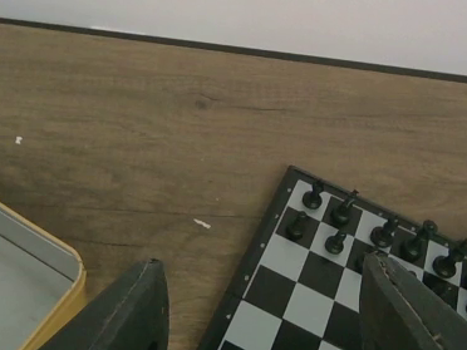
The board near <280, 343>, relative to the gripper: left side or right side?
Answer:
Going by the photo, right.
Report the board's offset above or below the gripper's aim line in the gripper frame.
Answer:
Just 224 mm down.
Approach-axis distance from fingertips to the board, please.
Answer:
The board is 173 mm ahead.
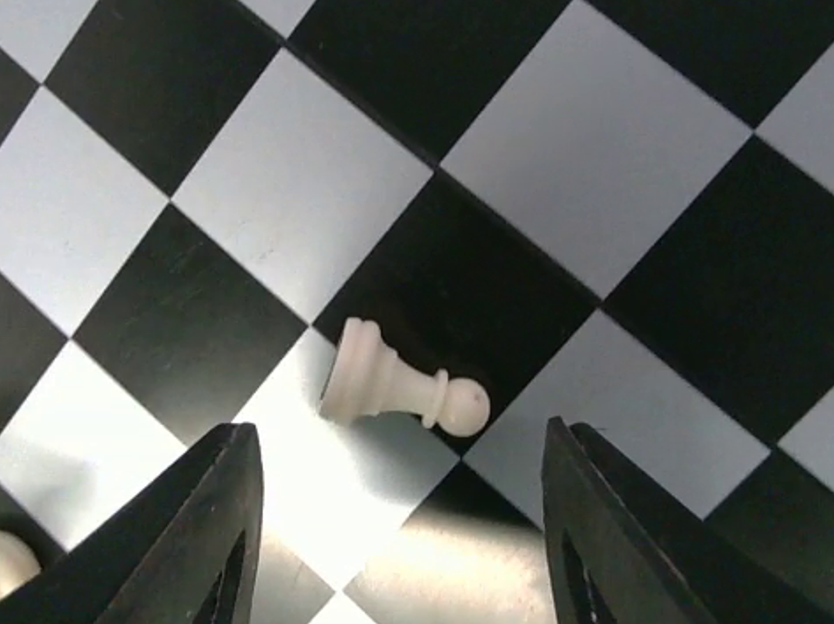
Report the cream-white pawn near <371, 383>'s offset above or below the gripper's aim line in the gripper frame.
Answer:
Just 7 mm up.
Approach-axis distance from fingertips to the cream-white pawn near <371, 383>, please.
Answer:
The cream-white pawn near <371, 383> is 9 mm ahead.
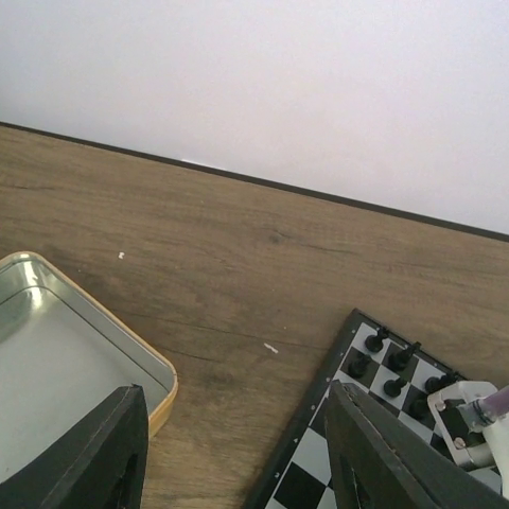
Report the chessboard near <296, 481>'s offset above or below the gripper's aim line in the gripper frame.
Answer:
Just 216 mm down.
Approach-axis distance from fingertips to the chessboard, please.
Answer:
The chessboard is 142 mm ahead.
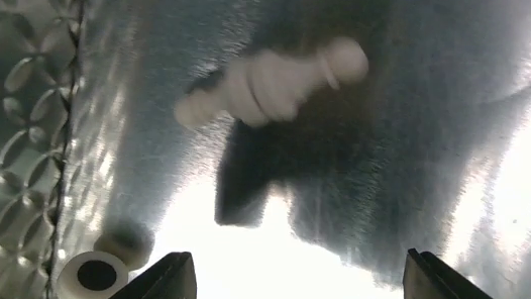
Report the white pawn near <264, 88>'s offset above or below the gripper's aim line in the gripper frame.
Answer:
Just 39 mm up.
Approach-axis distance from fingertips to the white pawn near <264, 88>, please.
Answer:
The white pawn near <264, 88> is 26 mm ahead.
